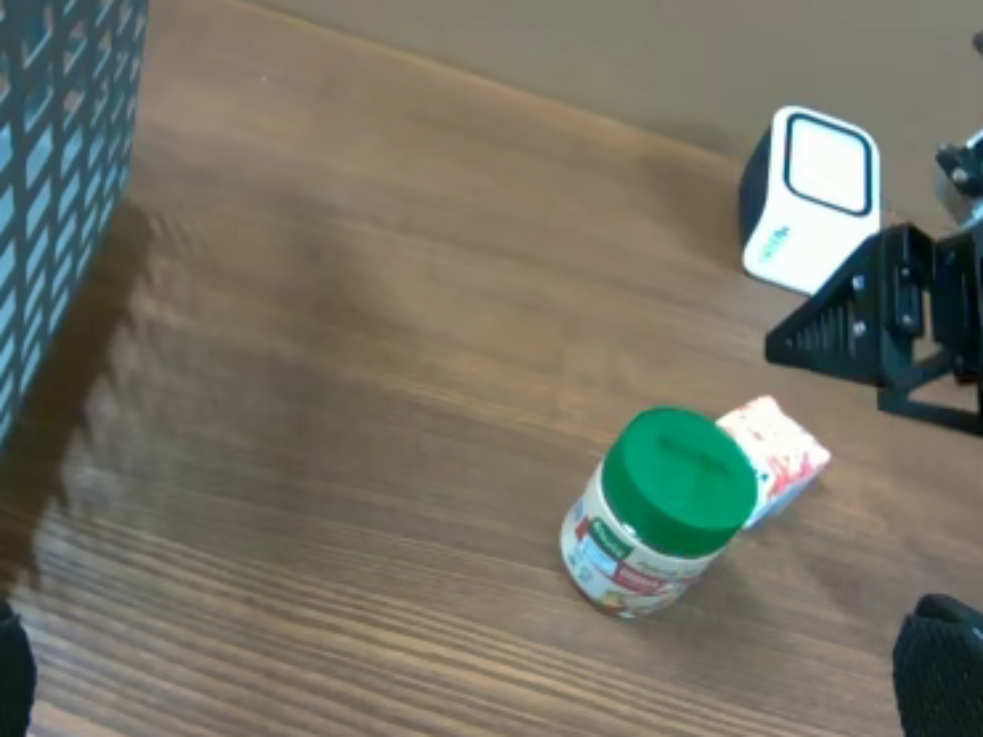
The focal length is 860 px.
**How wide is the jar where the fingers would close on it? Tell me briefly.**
63 mm wide.

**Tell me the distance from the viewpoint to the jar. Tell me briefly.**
360 mm from the camera.

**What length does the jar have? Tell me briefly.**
99 mm end to end.

